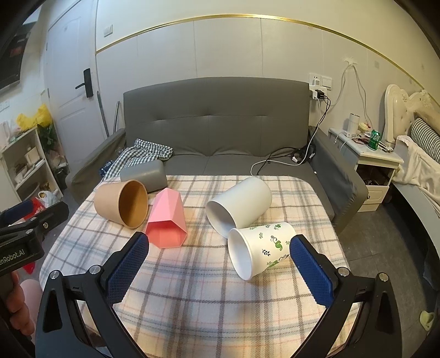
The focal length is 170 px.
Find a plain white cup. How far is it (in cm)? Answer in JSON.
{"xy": [239, 205], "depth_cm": 24.4}
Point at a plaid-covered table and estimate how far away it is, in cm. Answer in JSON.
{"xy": [198, 292], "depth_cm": 19.5}
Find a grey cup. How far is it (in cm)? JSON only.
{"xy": [144, 175], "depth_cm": 34.0}
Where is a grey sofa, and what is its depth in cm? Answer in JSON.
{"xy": [220, 124], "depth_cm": 90.4}
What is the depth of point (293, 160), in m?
0.875
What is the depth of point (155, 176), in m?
0.350
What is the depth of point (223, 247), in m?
0.257
